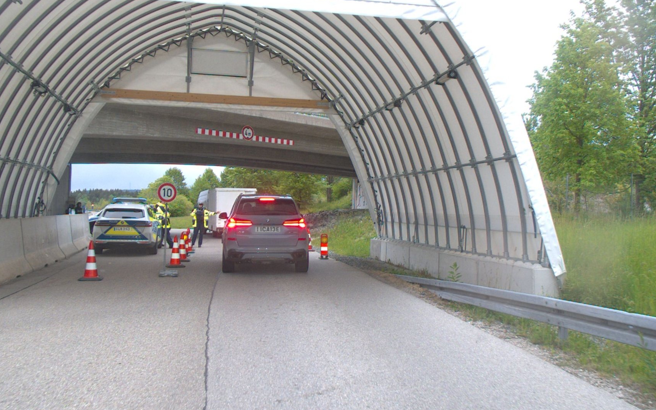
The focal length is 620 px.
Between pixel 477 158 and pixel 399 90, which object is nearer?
pixel 477 158

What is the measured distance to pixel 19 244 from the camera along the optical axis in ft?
43.9

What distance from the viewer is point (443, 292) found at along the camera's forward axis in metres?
11.0

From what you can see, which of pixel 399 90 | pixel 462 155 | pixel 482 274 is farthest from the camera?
pixel 399 90

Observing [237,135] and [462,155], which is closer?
[462,155]

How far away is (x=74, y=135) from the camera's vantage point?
724 inches

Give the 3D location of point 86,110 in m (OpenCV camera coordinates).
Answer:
(-7.19, -2.67, 18.46)

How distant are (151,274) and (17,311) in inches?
194

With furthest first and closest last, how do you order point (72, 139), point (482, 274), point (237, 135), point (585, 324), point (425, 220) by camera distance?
point (237, 135) > point (72, 139) > point (425, 220) > point (482, 274) > point (585, 324)

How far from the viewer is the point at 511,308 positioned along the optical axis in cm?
837

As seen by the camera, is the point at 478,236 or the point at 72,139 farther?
the point at 72,139

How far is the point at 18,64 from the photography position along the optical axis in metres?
12.0

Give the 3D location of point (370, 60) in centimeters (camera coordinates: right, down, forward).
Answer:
(101, -330, 1493)

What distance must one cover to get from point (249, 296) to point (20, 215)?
905 centimetres

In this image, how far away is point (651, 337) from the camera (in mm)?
5652

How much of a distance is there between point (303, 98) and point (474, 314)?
39.5ft

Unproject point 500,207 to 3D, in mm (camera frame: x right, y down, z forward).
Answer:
(3355, 49, 12122)

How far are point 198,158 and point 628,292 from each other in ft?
118

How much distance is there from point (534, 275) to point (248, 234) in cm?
600

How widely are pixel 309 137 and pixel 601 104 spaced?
1828 centimetres

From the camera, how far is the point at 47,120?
15611mm

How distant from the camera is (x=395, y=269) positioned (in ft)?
49.1

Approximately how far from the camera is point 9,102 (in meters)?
12.6
